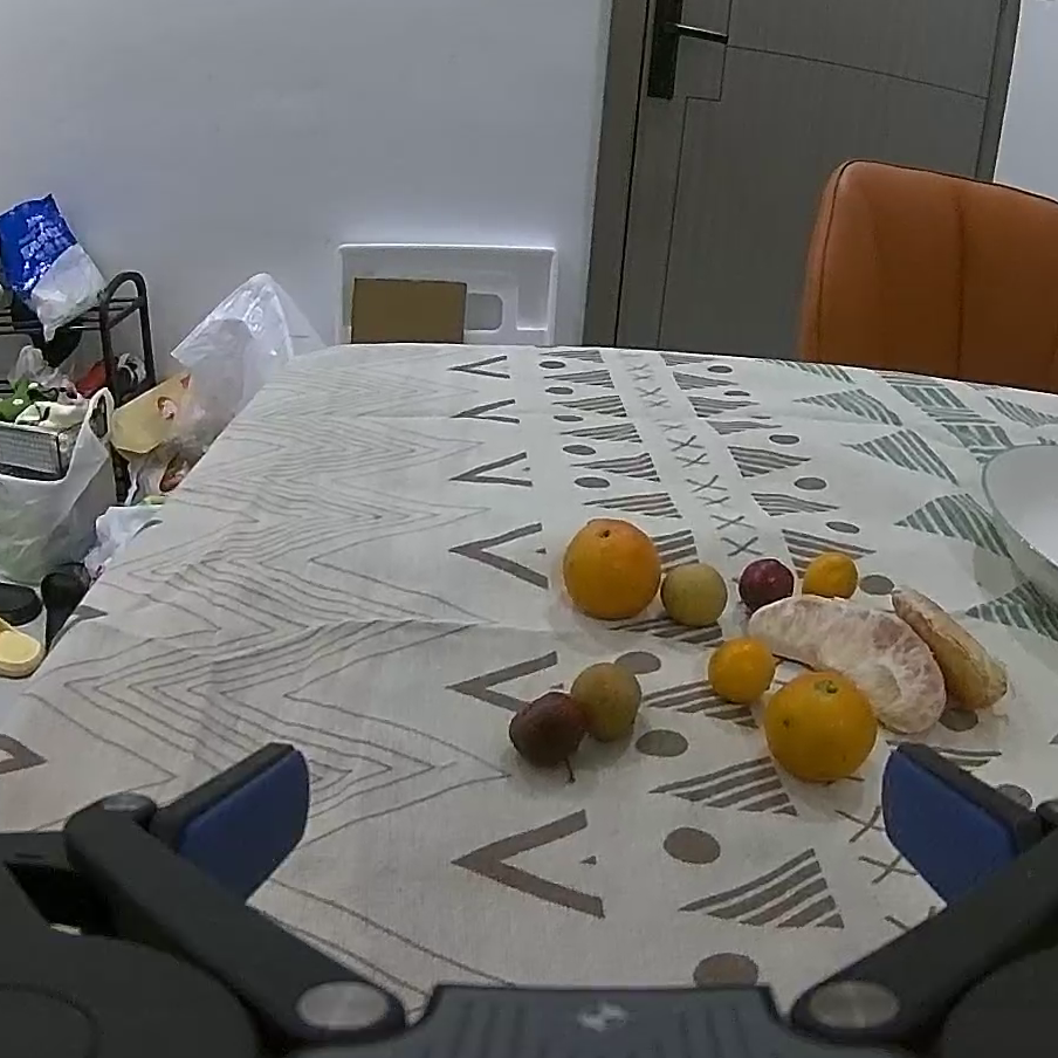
Prompt: Suppose I rotate this shot 90° counterclockwise to make it portrait. Will the dark reddish fruit at [769, 579] sit higher or lower in the frame than the dark brown fruit at [554, 722]?
Response: higher

Prompt: To drag the yellowish fruit at [821, 727] away from the dark brown fruit at [554, 722], should I pull it rightward in the picture?
Response: yes

Prompt: If someone looks at this photo as it is, which side, right or left, should they search for the yellowish fruit at [821, 727]?
Response: right

Prompt: With col = 1 - int(2 * x / width), which index would the dark reddish fruit at [769, 579] get, column 0 or column 1?
Response: column 0

